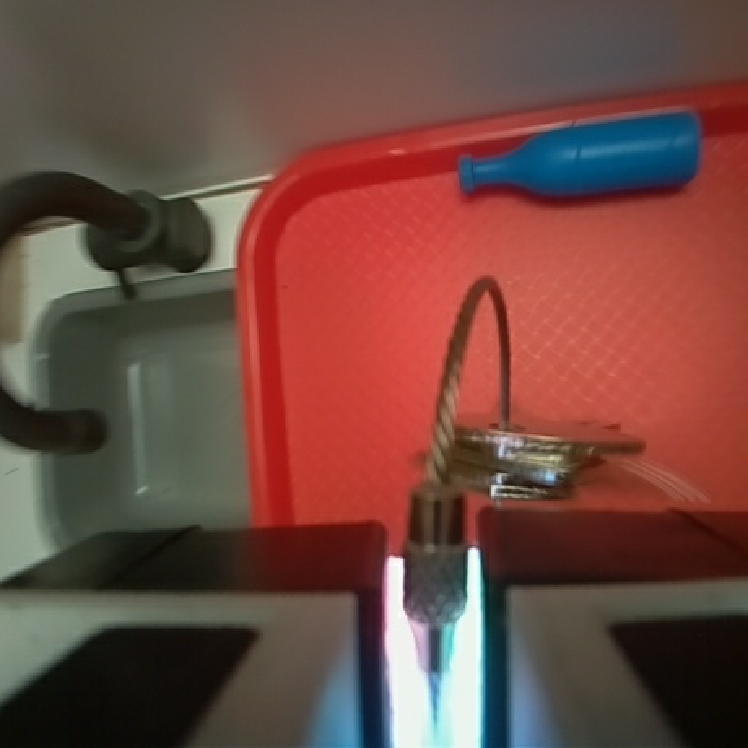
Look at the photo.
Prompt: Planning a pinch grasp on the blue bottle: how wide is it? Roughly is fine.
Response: Around 3 cm.

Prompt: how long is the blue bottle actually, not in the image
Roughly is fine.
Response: Around 11 cm.

